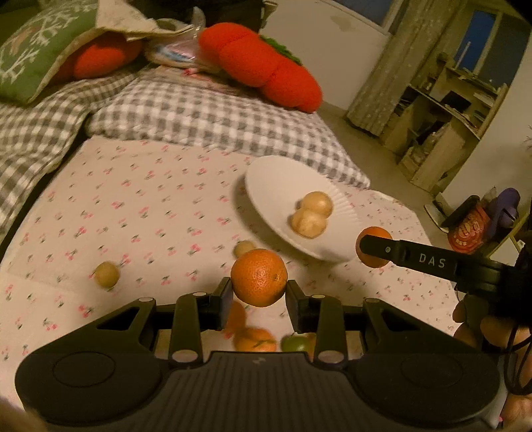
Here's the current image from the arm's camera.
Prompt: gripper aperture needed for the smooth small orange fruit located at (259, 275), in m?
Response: ~0.034 m.

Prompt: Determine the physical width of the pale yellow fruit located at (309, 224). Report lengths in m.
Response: ~0.050 m.

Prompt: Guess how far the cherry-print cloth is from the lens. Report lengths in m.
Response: ~0.324 m.

